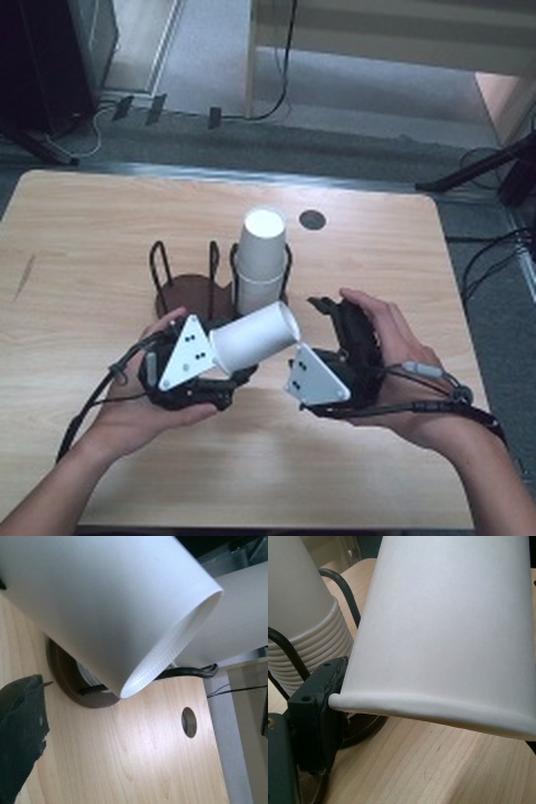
Q1. I want to know how far the point at (251, 703) is from the camera. Tell me briefly.
A1. The camera depth at the point at (251, 703) is 57.8 inches.

Q2. Please tell me the depth of the white paper cup at (99, 592) as seen from the camera. Answer in a sentence.
A2. The photo places the white paper cup at (99, 592) at a depth of 3.3 inches.

Q3. I'd like to know the distance between the point at (251, 703) and the white paper cup at (99, 592). Answer in a sentence.
A3. distance from the point at (251, 703) to the white paper cup at (99, 592) is roughly 60.5 inches

Q4. Tell me the distance between the camera and the point at (119, 593). Answer in a sentence.
A4. Measured from the camera, the point at (119, 593) is 3.2 inches away.

Q5. I'm checking: the point at (160, 748) further than 9 inches from the camera?
A5. yes

Q6. Give me the depth of the point at (31, 562). Answer in a sentence.
A6. The camera sees the point at (31, 562) at a depth of 3.5 inches.

Q7. Not the pixel distance, the real one: how far is the point at (160, 748) from the point at (73, 703)? Answer in a sentence.
A7. The distance of the point at (160, 748) from the point at (73, 703) is about 6.1 inches.

Q8. I want to know how far the point at (257, 709) is from the camera. Tell me briefly.
A8. The point at (257, 709) is at a depth of 57.2 inches.

